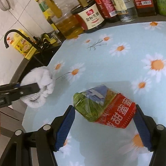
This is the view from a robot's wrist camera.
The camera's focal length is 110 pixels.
Q: I want to know how far the pale blue cloth at (x=163, y=39) is from the camera.
A: Roughly 6.6 in from the viewpoint.
Q: I want to know how far the point at (x=59, y=138) is from the camera.
A: Roughly 3.0 in from the viewpoint.
Q: I want to know how far the point at (x=72, y=99) is from the camera.
A: Roughly 9.4 in from the viewpoint.
Q: I want to know how far the point at (x=72, y=80) is from the camera.
A: Roughly 10.7 in from the viewpoint.
Q: I want to know how far the point at (x=155, y=44) is from the camera.
A: Roughly 7.0 in from the viewpoint.
Q: I want to know how far the point at (x=126, y=31) is from the camera.
A: Roughly 10.0 in from the viewpoint.
Q: camera to the point at (x=74, y=61) distance pls
A: I'd estimate 12.4 in.
Q: Report the depth value at the point at (x=108, y=22).
A: Roughly 13.3 in from the viewpoint.
